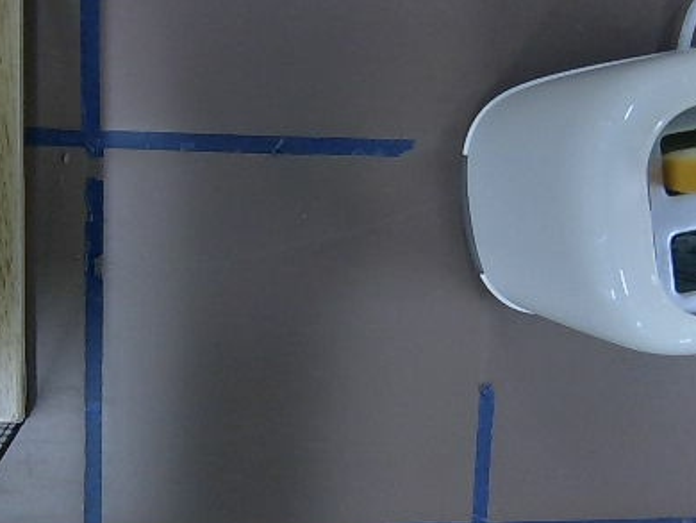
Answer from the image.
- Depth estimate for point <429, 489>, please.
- 522 millimetres
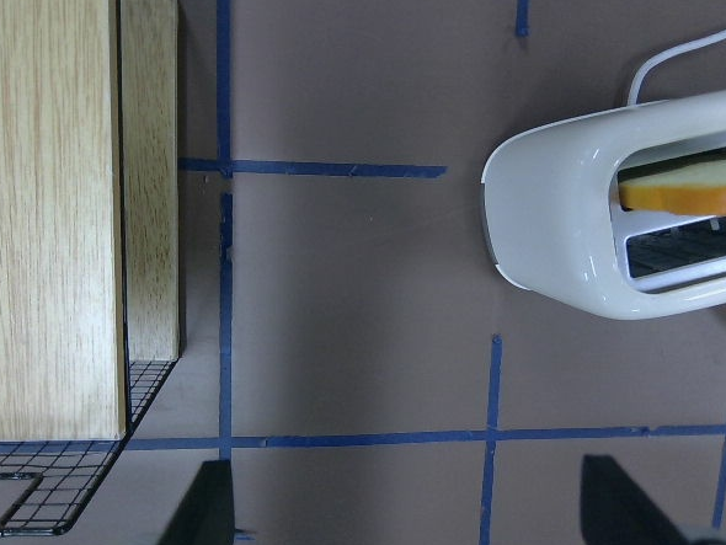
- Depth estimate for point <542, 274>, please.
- 406 millimetres
